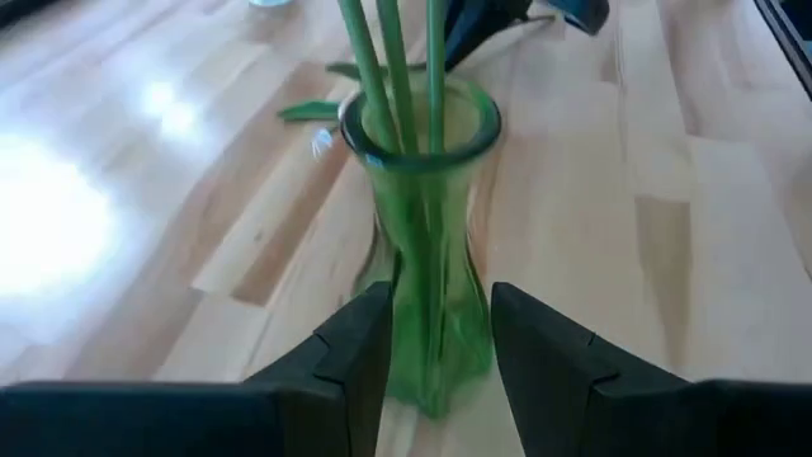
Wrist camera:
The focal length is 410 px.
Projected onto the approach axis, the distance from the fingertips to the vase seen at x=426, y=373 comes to 0.043 m.
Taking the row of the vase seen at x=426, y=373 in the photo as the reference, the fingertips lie above it.
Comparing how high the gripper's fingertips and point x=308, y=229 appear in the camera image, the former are lower.
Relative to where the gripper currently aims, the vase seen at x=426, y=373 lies 0.003 m to the left and 0.057 m down.
